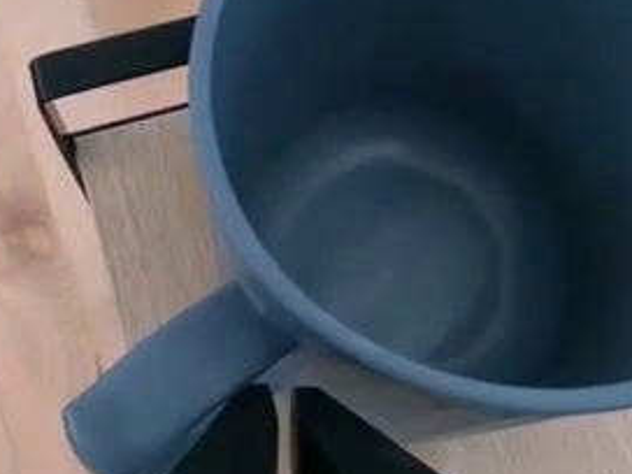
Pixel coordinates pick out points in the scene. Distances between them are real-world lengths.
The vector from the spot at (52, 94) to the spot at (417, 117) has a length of 8.2 cm.
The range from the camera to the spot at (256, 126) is 15.2 cm.
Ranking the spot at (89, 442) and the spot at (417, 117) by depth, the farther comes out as the spot at (417, 117).
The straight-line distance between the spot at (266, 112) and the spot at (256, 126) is 0.3 cm.
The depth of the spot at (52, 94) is 16.1 cm.
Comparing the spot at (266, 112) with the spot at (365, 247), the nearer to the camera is the spot at (266, 112).
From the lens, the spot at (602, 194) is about 15.7 cm away.
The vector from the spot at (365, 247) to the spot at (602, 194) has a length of 5.1 cm.
